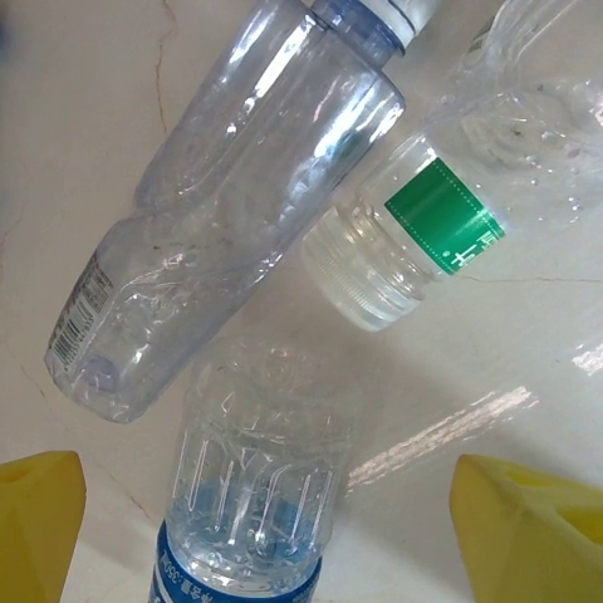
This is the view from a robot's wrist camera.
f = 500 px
distance from fingertips to the frosted translucent bottle at [544, 131] (cm)? Round it.
10 cm, roughly.
